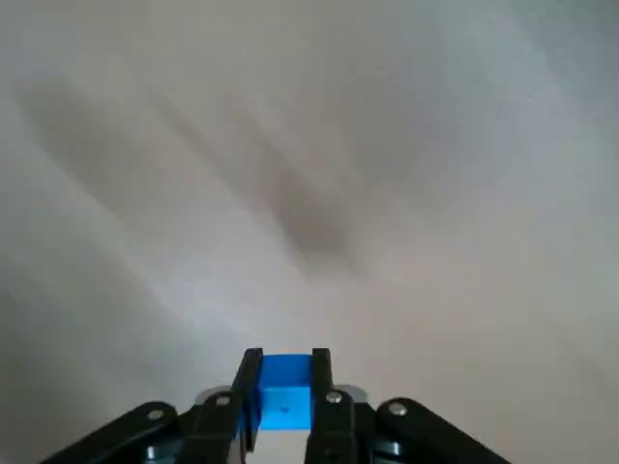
[request] Depth check: which is nearer the camera, the blue cube at (285, 394) or the point at (412, 182)?
[reply] the blue cube at (285, 394)
[request] the point at (334, 176) or the point at (445, 347) nearer to camera
[reply] the point at (334, 176)
[request] how far is the point at (412, 182) from the blue cube at (285, 394) in real life
[inches] No need to be exact. Don't use digits.
[reply] five inches
[request] What's the z-distance of the point at (313, 362) from the camera (inches)? No need to be exact. Don't use digits.
[reply] five inches
